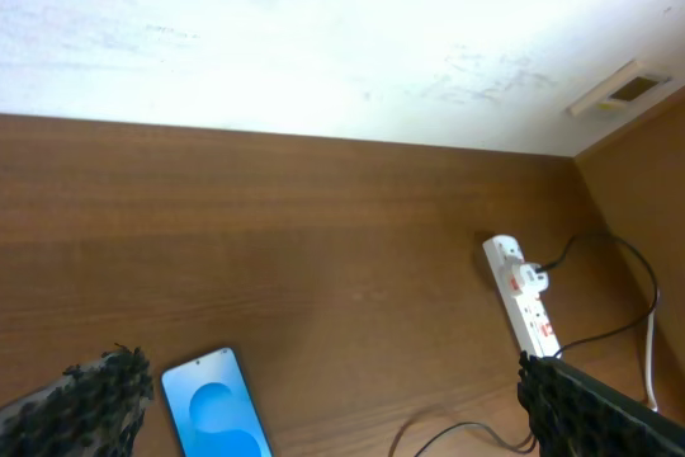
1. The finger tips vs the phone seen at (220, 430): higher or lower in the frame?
Higher
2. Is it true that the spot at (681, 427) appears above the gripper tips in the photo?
No
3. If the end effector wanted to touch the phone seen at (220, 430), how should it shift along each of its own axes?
Left 4.6 inches, then down 10.8 inches, then forward 7.7 inches
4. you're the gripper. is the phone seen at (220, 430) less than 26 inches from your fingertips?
Yes
